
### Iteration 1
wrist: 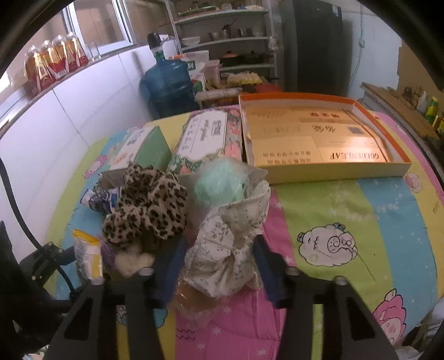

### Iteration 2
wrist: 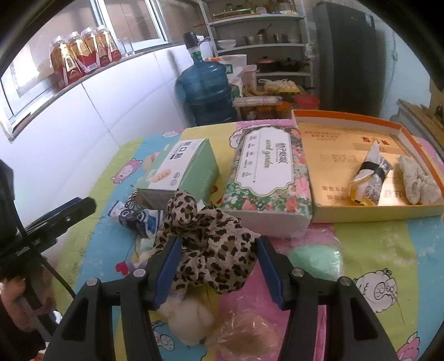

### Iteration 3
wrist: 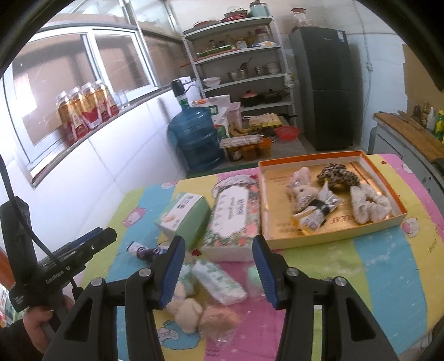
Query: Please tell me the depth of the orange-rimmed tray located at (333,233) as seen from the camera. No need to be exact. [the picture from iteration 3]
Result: Looks like 22cm.
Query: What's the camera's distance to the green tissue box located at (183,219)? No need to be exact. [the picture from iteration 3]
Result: Roughly 29cm.
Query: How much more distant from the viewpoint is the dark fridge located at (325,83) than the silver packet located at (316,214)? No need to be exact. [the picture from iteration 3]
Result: 98cm farther.
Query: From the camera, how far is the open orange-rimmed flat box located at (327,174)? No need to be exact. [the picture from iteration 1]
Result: It's 18cm away.
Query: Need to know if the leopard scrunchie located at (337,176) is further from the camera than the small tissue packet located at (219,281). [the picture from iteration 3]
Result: Yes
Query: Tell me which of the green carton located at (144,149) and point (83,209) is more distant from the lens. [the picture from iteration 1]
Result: Point (83,209).
